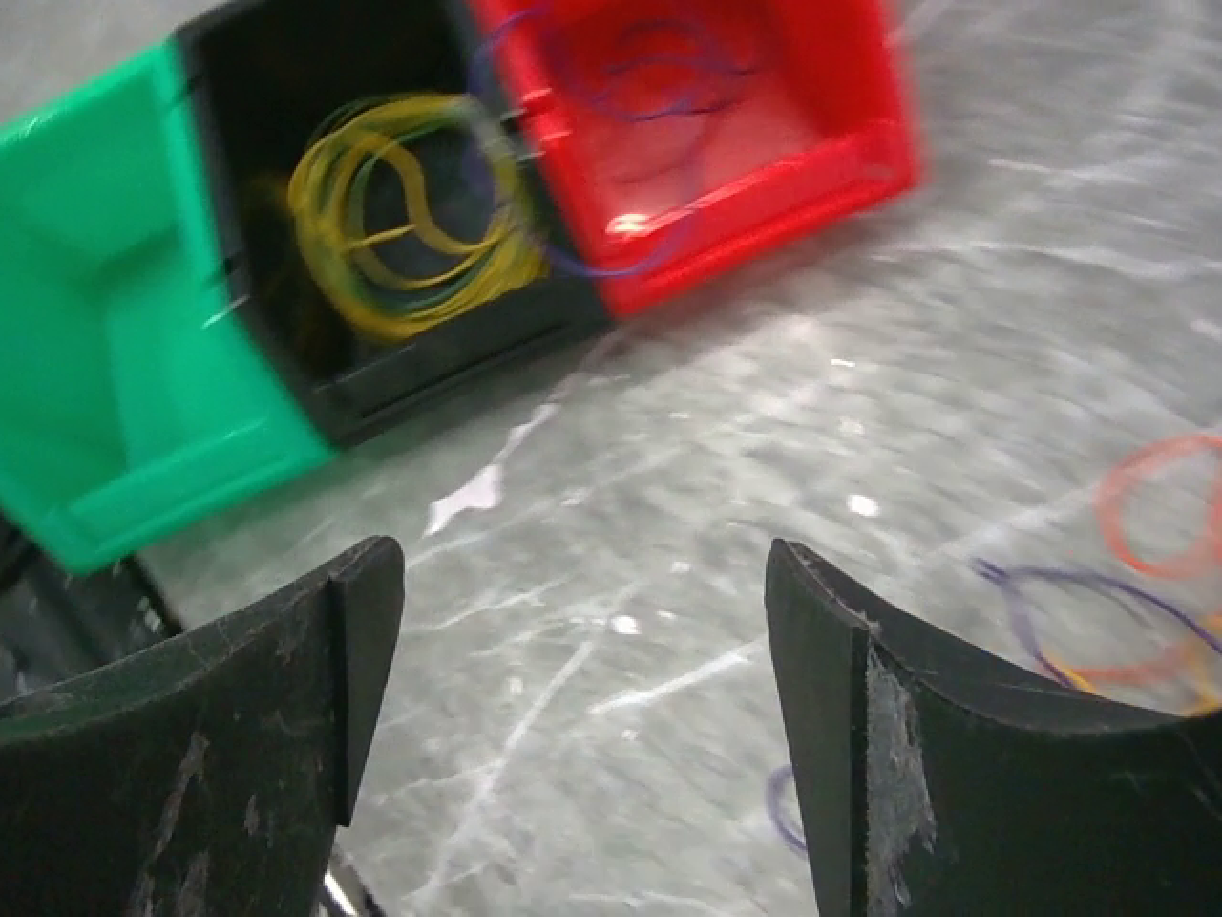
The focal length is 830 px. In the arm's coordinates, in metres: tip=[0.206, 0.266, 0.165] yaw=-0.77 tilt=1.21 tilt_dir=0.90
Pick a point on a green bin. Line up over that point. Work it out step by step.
Green bin: pixel (125, 421)
Where the gripper would land: (709, 644)
Gap right in the picture ≈ -0.266 m
Gap up in the picture ≈ 0.104 m
Picture right, in the arm's axes = (cos(yaw), sin(yaw)) = (cos(-0.77), sin(-0.77)) = (0.718, -0.696)
Picture up, in the arm's axes = (-sin(yaw), cos(yaw)) = (0.696, 0.718)
Move = gap right × picture right + gap up × picture up = -0.266 × (0.718, -0.696) + 0.104 × (0.696, 0.718) = (-0.119, 0.260) m
Target = tip + move = (0.206, 0.266) + (-0.119, 0.260) = (0.087, 0.526) m
Distance to move = √((-0.119)² + 0.260²) = 0.286 m
Lined up before the move (within 0.02 m)? 0.286 ≥ 0.02, so no
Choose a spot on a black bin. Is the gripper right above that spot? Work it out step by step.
Black bin: pixel (287, 58)
Where the gripper would land: (709, 644)
Gap right in the picture ≈ -0.165 m
Gap up in the picture ≈ 0.242 m
Picture right, in the arm's axes = (cos(yaw), sin(yaw)) = (cos(-0.77), sin(-0.77)) = (0.718, -0.696)
Picture up, in the arm's axes = (-sin(yaw), cos(yaw)) = (0.696, 0.718)
Move = gap right × picture right + gap up × picture up = -0.165 × (0.718, -0.696) + 0.242 × (0.696, 0.718) = (0.050, 0.289) m
Target = tip + move = (0.206, 0.266) + (0.050, 0.289) = (0.256, 0.555) m
Distance to move = √(0.050² + 0.289²) = 0.293 m
Lined up (within 0.02 m)? 0.293 ≥ 0.02, so no
